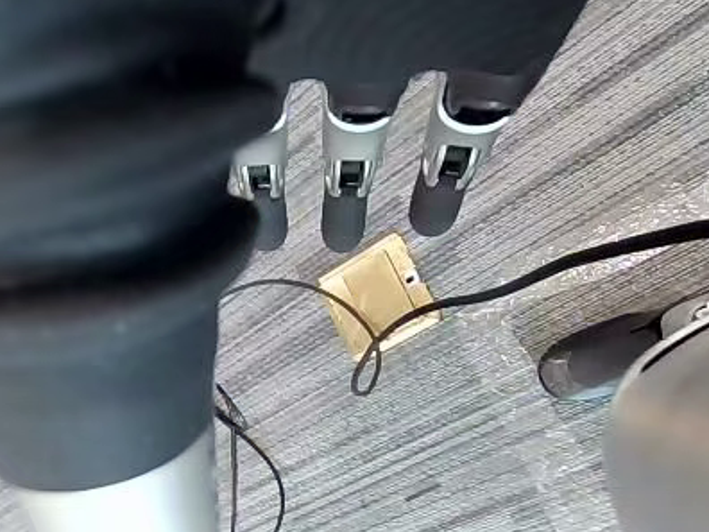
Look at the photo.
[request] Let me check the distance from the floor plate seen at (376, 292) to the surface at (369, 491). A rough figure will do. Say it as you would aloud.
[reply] twenty-four centimetres
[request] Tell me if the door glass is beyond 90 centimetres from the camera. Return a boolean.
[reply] not in view
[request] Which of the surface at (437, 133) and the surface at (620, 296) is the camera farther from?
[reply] the surface at (620, 296)
